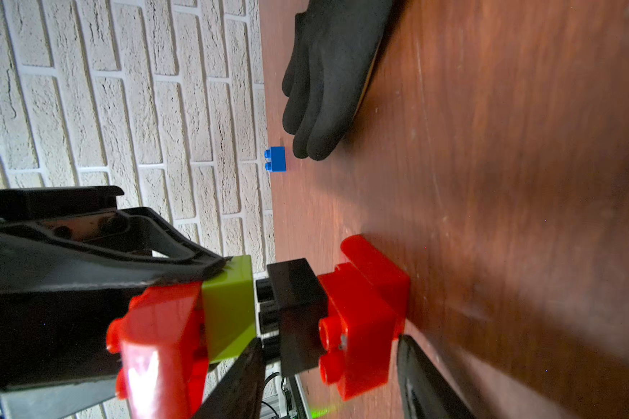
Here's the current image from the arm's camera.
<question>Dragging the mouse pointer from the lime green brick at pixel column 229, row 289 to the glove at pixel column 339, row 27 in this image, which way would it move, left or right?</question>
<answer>right</answer>
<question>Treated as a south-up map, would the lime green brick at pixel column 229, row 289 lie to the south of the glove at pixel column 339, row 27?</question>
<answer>no</answer>
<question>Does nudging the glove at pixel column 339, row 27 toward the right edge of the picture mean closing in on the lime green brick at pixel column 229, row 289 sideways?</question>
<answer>no</answer>
